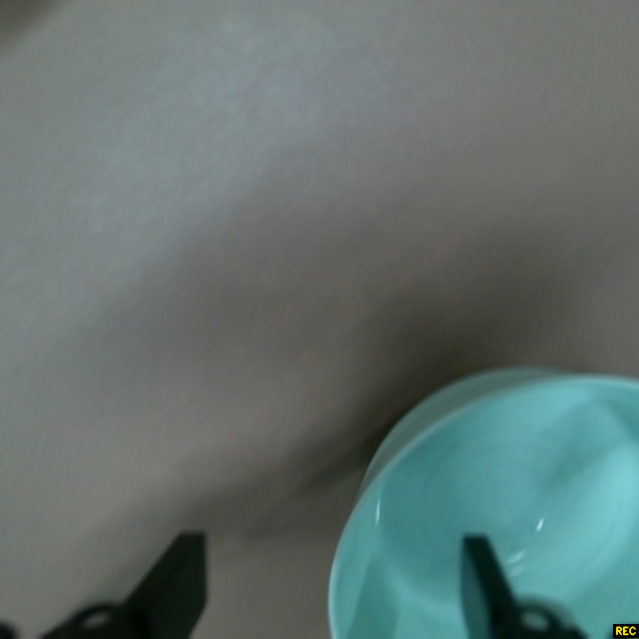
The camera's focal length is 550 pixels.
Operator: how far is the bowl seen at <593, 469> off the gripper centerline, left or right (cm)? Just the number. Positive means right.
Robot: 8.6
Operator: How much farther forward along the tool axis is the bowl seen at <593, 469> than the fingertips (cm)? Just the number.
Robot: 2.4
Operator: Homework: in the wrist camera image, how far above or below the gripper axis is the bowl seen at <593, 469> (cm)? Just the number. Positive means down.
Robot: -1.9
